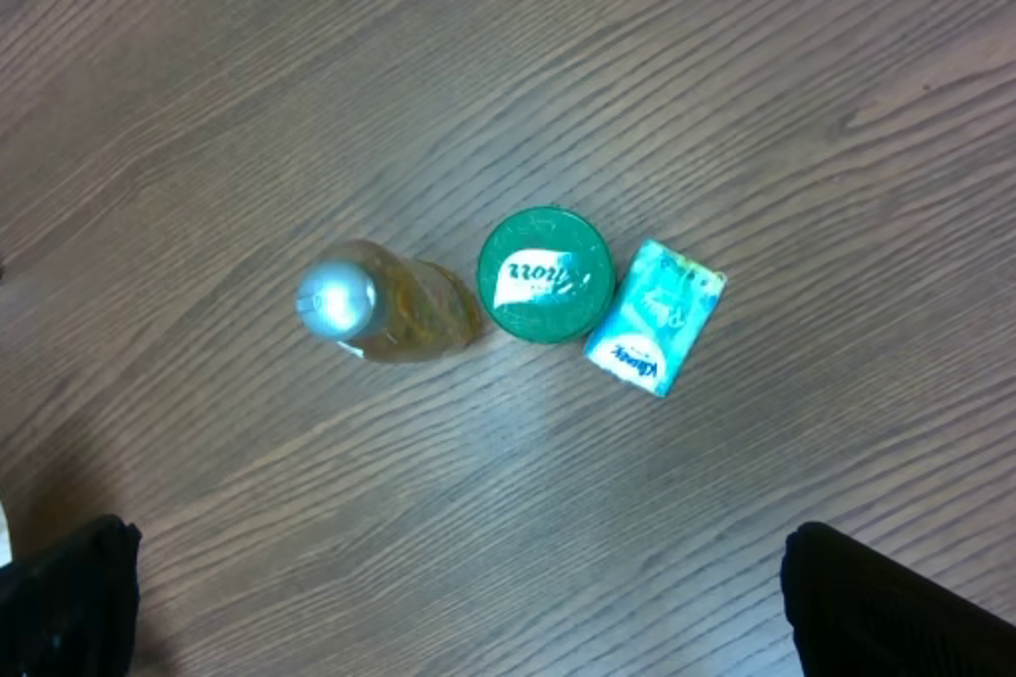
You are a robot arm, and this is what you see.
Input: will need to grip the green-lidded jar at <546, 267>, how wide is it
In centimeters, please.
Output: Just about 6.3 centimeters.
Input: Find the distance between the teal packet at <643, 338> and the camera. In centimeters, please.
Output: 34.7 centimeters or so.
